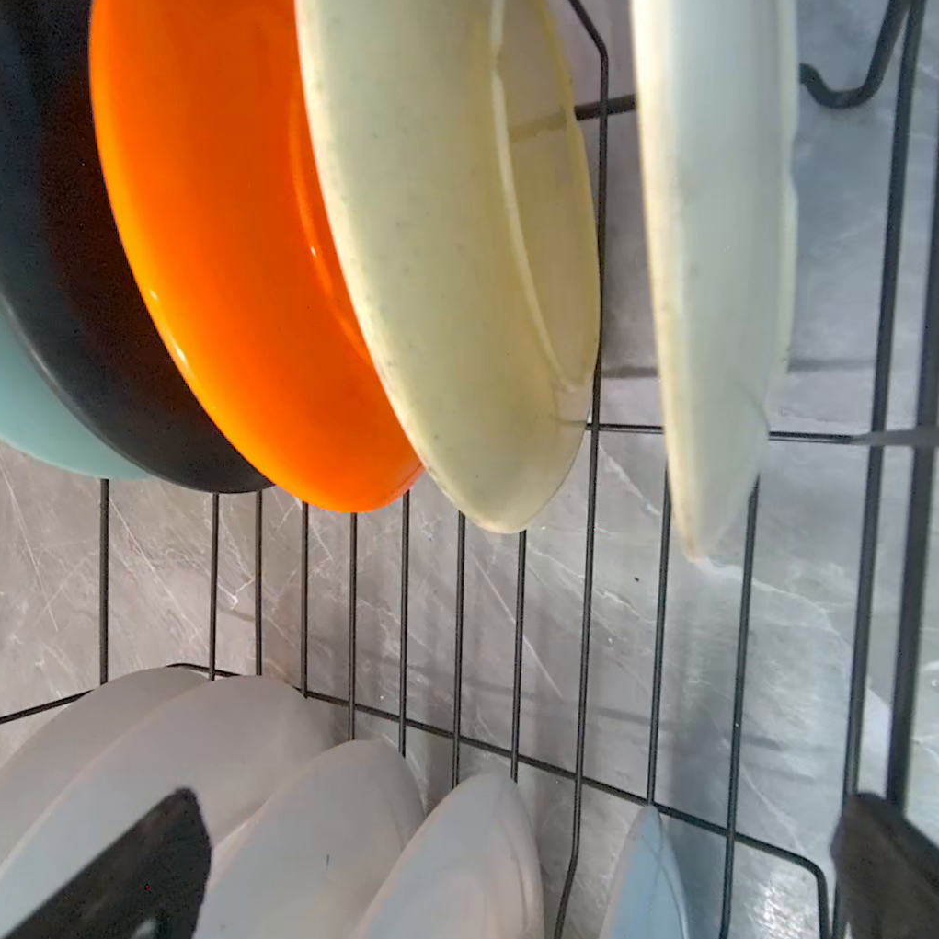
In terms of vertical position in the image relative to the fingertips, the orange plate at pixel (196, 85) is further up.
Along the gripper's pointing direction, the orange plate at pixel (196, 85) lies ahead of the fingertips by 2.8 inches.
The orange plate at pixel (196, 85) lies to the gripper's left.
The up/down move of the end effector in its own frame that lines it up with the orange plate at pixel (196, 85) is 3.8 inches up.
